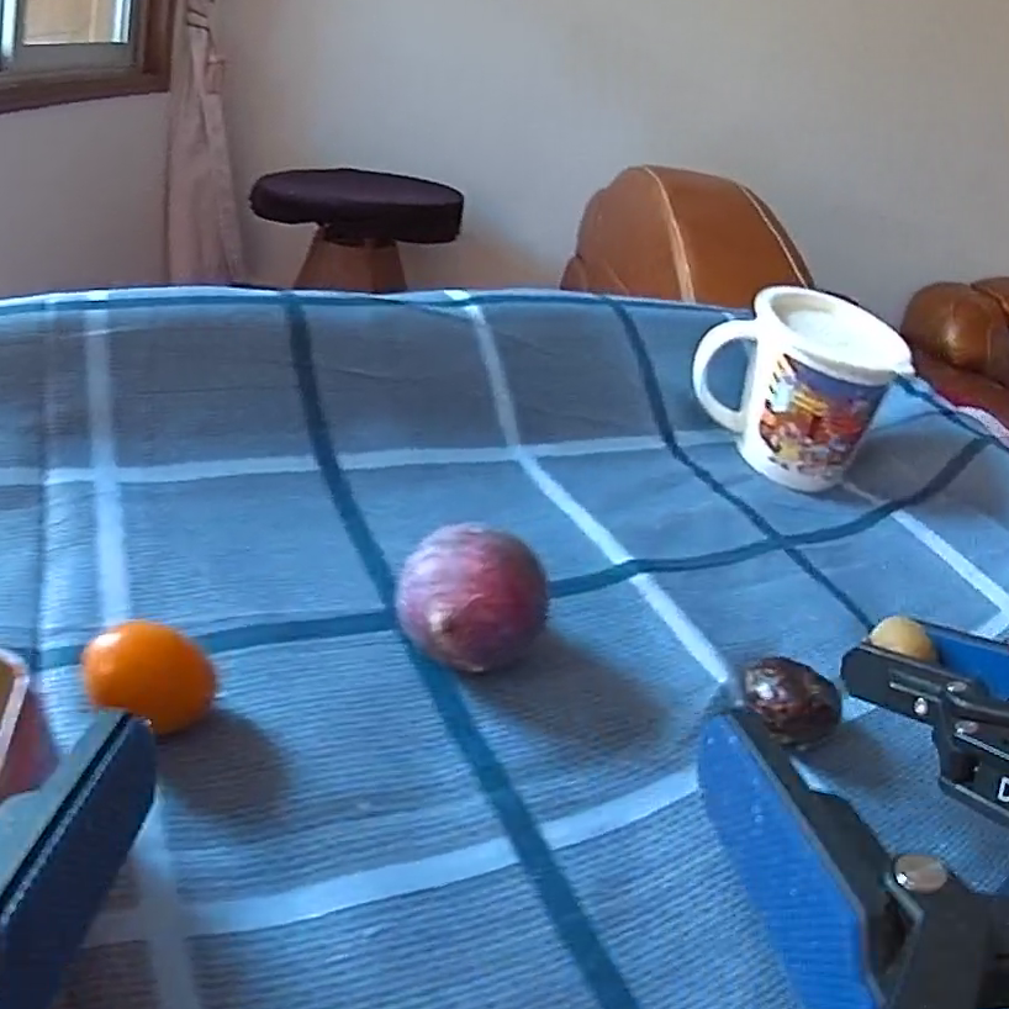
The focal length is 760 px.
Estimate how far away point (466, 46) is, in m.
2.080
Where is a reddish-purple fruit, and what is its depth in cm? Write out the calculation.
Pixel: (475, 584)
Edges: (405, 563), (540, 630)
Size in pixels = √((540 − 405)² + (630 − 563)²) = 151 px
Real size ≈ 5.1 cm
Depth = focal length × real size ÷ size in pixels = 760 × 5.1 ÷ 151 = 25.7 cm
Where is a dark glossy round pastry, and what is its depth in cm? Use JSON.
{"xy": [790, 695], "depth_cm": 23.8}
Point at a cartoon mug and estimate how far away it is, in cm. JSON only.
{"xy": [824, 366], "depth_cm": 36.3}
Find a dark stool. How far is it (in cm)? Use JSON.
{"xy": [365, 211], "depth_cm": 188.9}
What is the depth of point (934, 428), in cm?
42.0
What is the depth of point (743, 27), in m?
1.882
